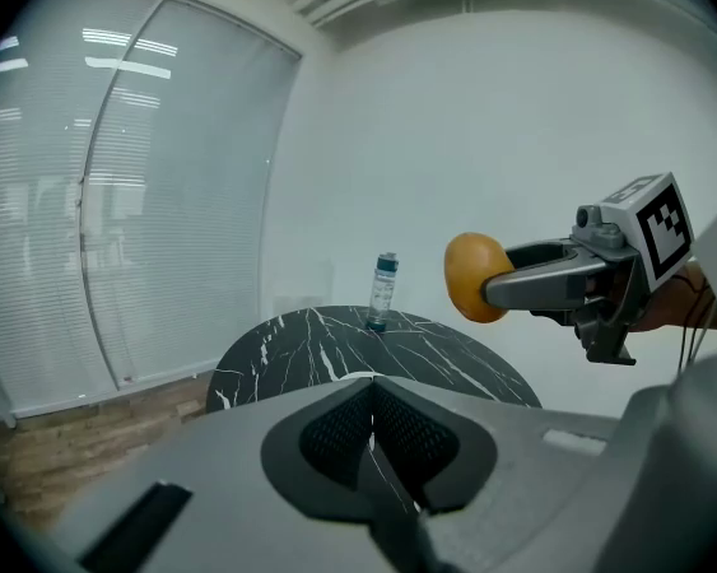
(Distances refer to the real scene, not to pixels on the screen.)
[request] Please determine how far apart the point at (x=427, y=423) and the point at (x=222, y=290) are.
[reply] 141.0 cm.
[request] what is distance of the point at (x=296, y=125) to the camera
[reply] 107.8 cm.
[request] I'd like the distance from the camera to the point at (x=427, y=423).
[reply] 5.8 cm.
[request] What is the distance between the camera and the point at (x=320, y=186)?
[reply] 114.9 cm.
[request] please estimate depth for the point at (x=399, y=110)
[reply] 79.0 cm.
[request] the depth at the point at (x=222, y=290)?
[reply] 113.1 cm.
